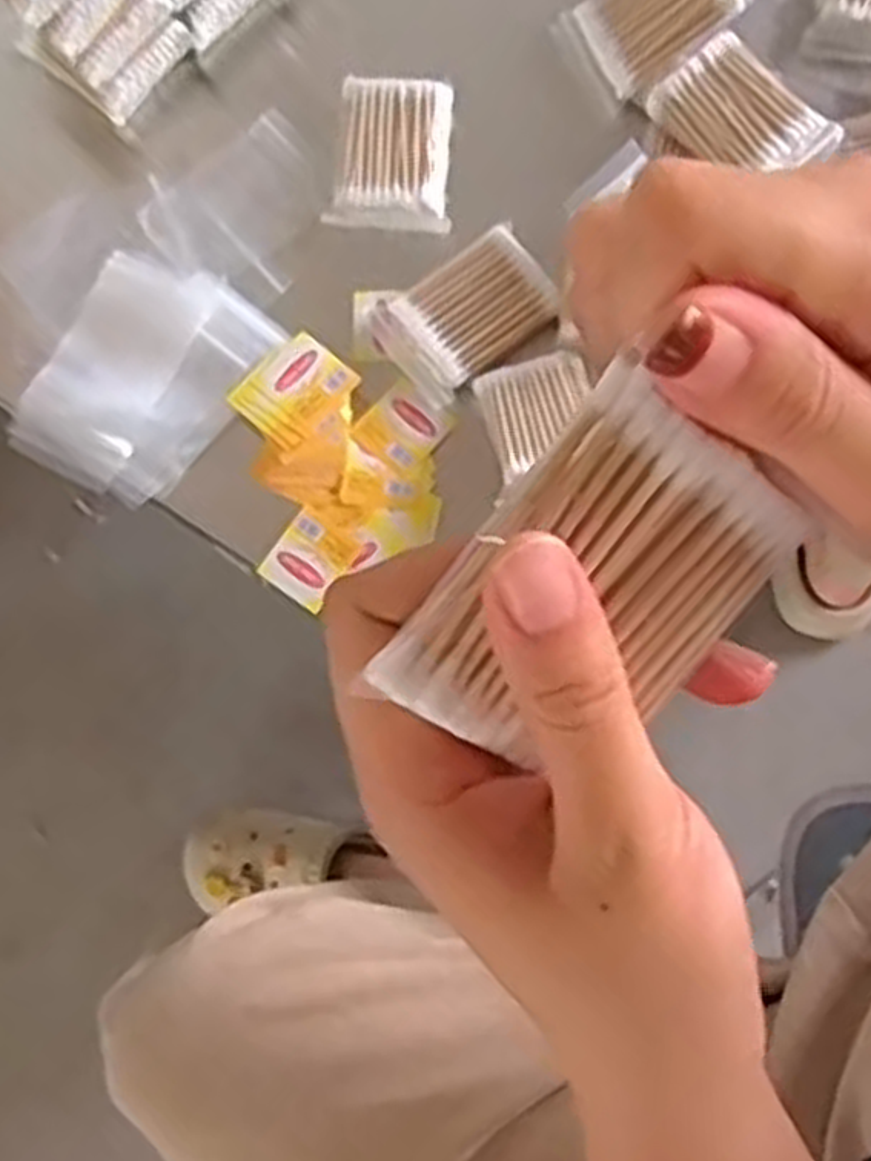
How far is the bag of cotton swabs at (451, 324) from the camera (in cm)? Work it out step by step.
Opposite edges: (393, 365), (536, 259)
Real size ≈ 9.0 cm
Size in the image = √((536 - 393)² + (365 - 259)²) = 178 px
Focal length ≈ 1170 px
Depth = focal length · real size / size in the image = 1170 · 9.0 / 178 = 59.2 cm
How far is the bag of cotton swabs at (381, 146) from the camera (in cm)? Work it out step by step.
Opposite edges: (388, 77), (388, 231)
Real size ≈ 8.1 cm
Size in the image = 231 - 77 = 154 px
Depth = focal length · real size / size in the image = 1170 · 8.1 / 154 = 61.5 cm
